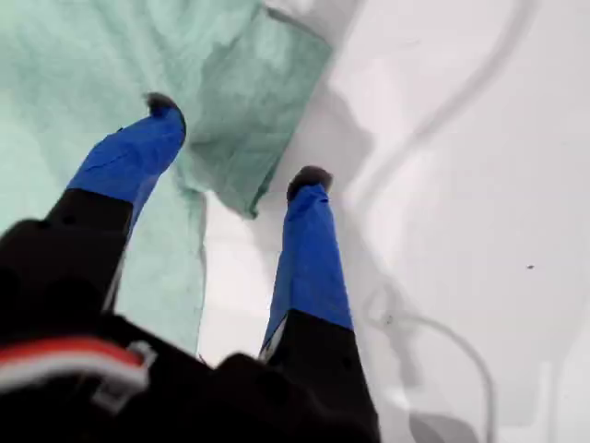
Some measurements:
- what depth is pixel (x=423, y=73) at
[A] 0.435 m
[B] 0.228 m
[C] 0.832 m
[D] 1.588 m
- B
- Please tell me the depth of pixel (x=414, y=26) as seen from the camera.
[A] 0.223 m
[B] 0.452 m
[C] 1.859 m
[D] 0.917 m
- A
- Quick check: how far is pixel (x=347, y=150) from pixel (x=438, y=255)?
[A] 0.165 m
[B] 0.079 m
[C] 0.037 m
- B
